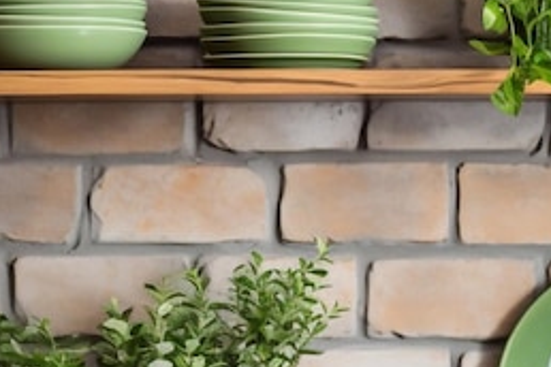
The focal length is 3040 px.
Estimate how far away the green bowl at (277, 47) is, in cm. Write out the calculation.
Edge pixels: (200, 44), (374, 46)
Actual span ≈ 18.2 cm
Span in the image = √((374 − 200)² + (46 − 44)²) = 174 px
Distance from the camera = focal length × actual span / span in the image = 3040 × 18.2 / 174 = 318.0 cm
